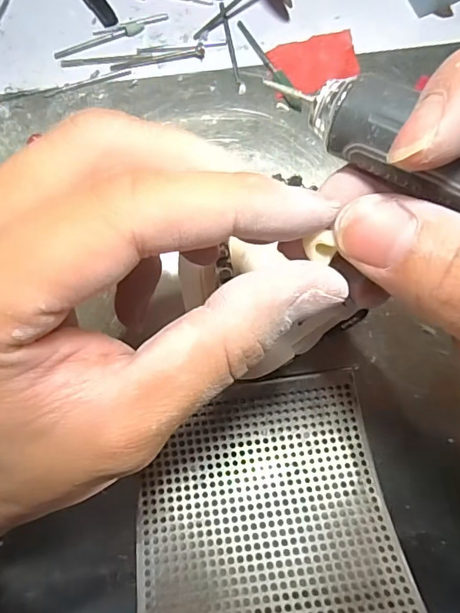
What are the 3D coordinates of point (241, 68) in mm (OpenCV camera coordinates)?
(5, -118, 230)

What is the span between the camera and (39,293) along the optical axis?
0.090 metres

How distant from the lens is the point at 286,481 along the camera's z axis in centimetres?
19.9

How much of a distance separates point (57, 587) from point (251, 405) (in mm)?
138

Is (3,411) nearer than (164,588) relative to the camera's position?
Yes

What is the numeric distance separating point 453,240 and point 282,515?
136 mm

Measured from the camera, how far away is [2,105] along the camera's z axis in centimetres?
22.3

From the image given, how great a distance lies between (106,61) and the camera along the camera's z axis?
22.8 centimetres

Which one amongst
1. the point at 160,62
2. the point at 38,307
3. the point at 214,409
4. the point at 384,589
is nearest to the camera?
the point at 38,307

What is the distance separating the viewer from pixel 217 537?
18.8 centimetres

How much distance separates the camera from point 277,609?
0.172 meters

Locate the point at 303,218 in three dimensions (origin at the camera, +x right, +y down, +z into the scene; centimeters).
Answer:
(1.6, -2.0, 10.6)

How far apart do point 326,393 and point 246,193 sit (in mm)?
133

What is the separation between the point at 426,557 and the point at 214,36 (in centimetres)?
26.0

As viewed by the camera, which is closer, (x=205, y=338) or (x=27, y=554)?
(x=205, y=338)

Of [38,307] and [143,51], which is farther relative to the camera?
[143,51]

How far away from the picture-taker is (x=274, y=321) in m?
0.111

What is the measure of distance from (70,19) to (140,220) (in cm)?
19.6

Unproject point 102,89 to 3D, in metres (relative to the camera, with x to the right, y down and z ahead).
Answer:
(-0.063, -0.107, 0.226)

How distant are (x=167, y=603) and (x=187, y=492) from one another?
0.039 m

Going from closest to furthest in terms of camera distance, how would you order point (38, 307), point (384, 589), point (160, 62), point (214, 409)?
point (38, 307) < point (384, 589) < point (214, 409) < point (160, 62)

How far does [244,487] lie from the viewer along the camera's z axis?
198 millimetres

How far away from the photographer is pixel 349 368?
213 millimetres
